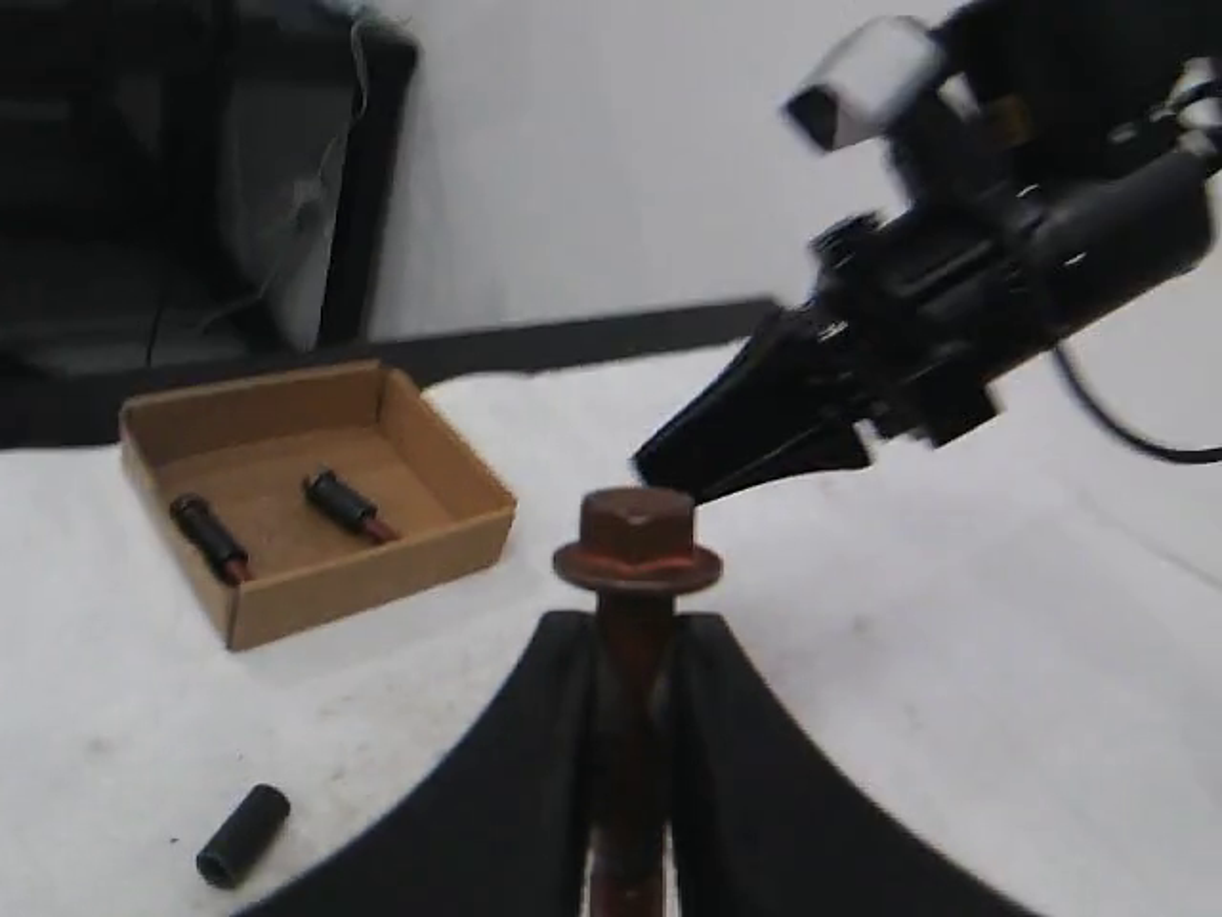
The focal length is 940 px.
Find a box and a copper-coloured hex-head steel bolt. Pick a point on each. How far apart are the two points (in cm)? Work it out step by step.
Box: at (235, 444), depth ≈ 55.4 cm
Copper-coloured hex-head steel bolt: at (638, 554), depth ≈ 10.5 cm
Gap across the image ≈ 22.4 cm
Depth gap = 55.4 - 10.5 = 44.9 cm
Distance = sqrt(gap across the image^2 + depth gap^2) = sqrt(22.4^2 + 44.9^2) = 50.2 cm
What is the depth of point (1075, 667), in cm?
59.8
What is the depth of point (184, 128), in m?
2.08
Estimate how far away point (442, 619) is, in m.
0.49
